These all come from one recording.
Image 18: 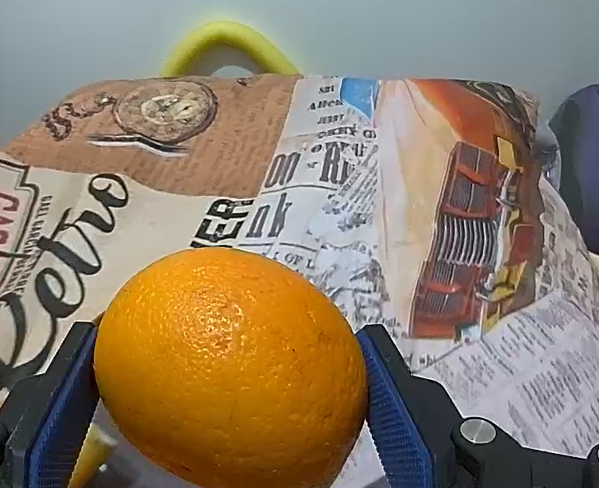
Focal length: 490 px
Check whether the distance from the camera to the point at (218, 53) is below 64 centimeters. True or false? false
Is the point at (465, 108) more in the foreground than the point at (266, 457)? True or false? false
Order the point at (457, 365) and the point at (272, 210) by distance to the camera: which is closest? point at (457, 365)
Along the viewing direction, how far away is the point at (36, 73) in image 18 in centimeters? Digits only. 131.9
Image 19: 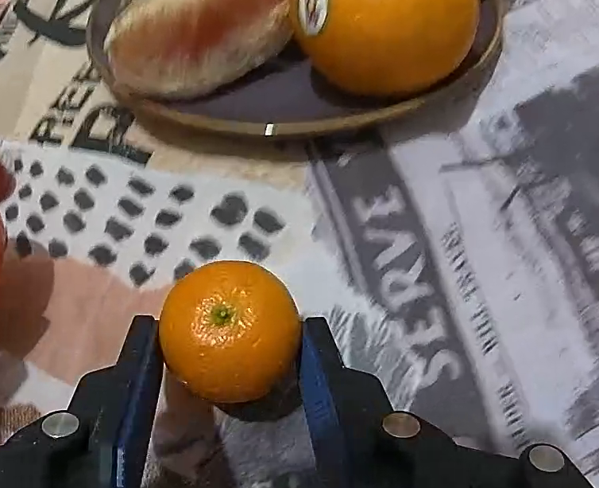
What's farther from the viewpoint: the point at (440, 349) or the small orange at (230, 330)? point at (440, 349)
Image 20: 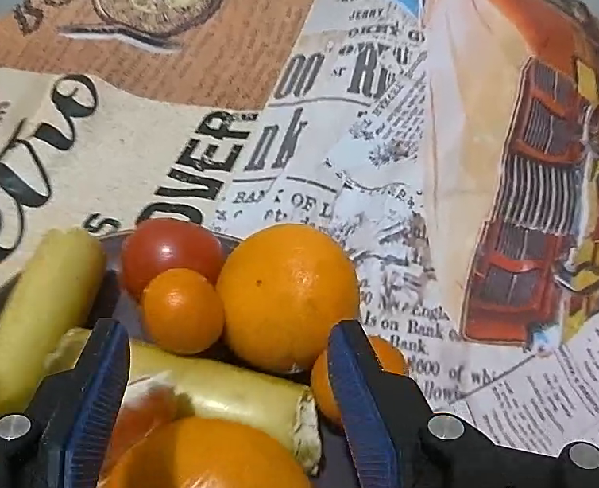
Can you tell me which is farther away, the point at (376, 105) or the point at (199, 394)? point at (376, 105)
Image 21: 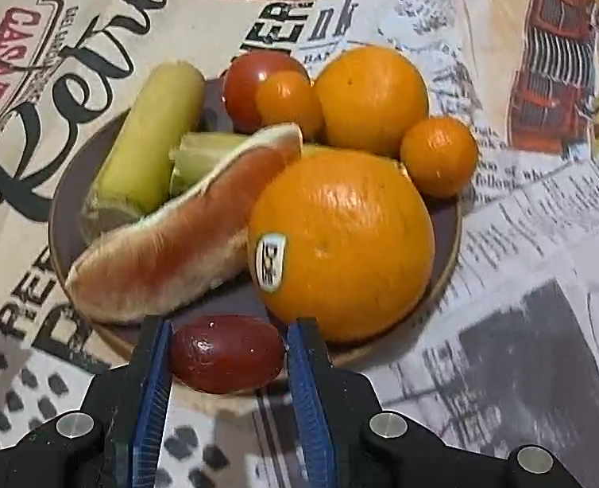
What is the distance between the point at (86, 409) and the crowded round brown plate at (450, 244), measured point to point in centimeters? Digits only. 16.4
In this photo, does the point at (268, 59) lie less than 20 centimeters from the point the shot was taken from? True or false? false
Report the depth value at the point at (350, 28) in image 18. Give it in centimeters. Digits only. 123.2
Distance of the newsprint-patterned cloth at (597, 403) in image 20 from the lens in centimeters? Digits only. 19.0
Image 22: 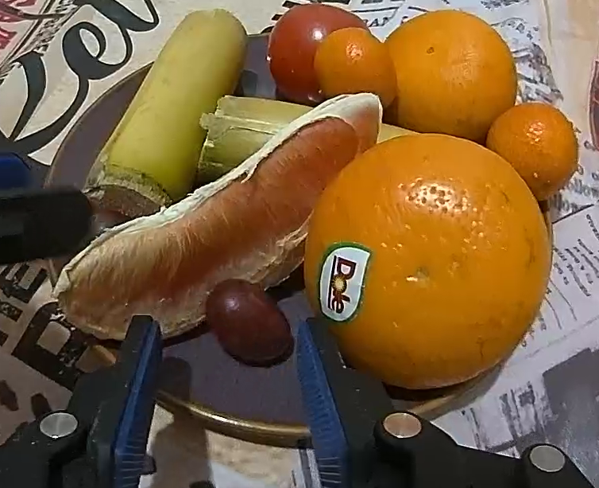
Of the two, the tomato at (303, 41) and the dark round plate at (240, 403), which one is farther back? tomato
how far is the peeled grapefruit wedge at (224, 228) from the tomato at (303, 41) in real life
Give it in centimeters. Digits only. 10.0
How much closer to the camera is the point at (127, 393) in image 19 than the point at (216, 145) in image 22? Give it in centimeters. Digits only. 8.2
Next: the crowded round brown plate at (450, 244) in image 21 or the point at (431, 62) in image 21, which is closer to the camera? crowded round brown plate at (450, 244) in image 21
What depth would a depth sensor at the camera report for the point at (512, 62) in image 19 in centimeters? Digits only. 18.4
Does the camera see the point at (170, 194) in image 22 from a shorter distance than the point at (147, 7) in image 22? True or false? true
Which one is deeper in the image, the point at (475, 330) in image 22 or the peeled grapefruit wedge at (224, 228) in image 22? peeled grapefruit wedge at (224, 228) in image 22
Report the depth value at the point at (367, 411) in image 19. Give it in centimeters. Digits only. 8.8
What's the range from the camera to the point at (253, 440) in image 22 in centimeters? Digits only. 13.7
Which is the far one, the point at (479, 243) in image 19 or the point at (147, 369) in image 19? point at (479, 243) in image 19
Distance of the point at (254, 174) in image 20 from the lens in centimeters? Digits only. 30.1
